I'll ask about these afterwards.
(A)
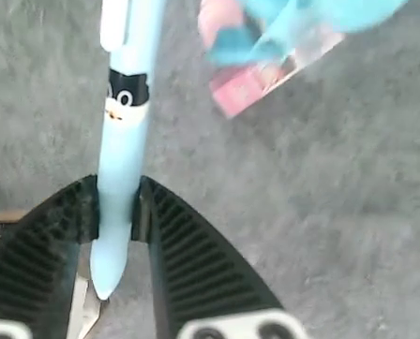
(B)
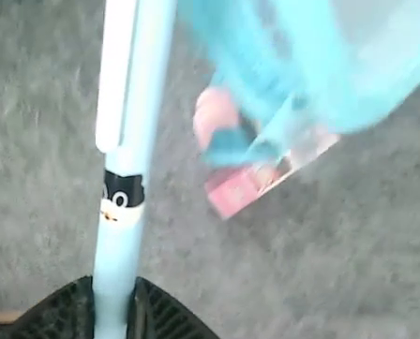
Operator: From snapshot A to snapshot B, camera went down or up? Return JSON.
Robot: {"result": "up"}
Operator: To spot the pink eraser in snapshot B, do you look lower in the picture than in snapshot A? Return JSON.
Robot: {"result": "yes"}
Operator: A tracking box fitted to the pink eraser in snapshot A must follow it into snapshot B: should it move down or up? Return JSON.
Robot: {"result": "down"}
